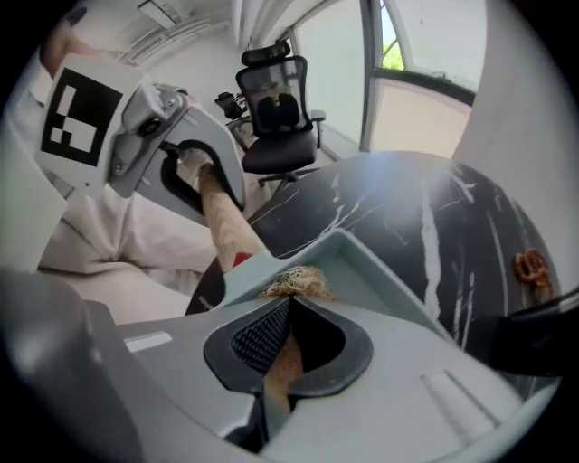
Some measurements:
<question>Tell me the distance between the camera and the straw-coloured scrubber seen at (295, 281). In mm, please.</question>
<answer>118 millimeters</answer>
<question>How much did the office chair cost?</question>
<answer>The photo can't tell us that.</answer>
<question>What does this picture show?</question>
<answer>A gripper's view of a dark, white-veined round table with a pale green tray holding a straw-coloured fibrous item, with a second gripper to the left and an office chair behind.</answer>
<question>Give me the range from the camera to the spot at (172, 185). In mm, please.</question>
<answer>105 millimeters</answer>
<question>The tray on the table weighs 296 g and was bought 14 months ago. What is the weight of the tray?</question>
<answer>296 g</answer>
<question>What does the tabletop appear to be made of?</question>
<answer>Marble or a marble-look material.</answer>
<question>depth of the spot at (326, 127) relative to the spot at (375, 284), how much more
In mm, please.</question>
<answer>1704 millimeters</answer>
<question>distance from the straw-coloured scrubber seen at (295, 281) to the spot at (378, 306)? In mm, please.</question>
<answer>75 millimeters</answer>
